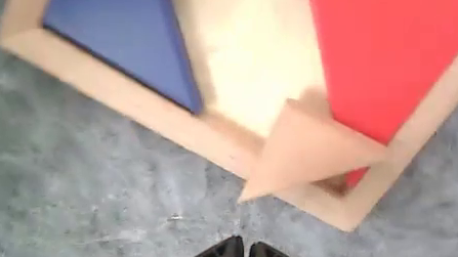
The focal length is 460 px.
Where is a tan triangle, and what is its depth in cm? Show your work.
Location: (309, 148)
Opposite edges: (292, 100), (314, 180)
Apparent span = √((314 - 292)² + (180 - 100)²) = 83 px
True span ≈ 2.5 cm
Distance = focal length × true span / apparent span = 460 × 2.5 / 83 = 13.9 cm
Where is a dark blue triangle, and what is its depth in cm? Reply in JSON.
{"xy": [112, 6], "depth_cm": 12.6}
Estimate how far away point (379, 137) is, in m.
0.141
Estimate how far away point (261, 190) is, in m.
0.145
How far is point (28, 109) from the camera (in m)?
0.149
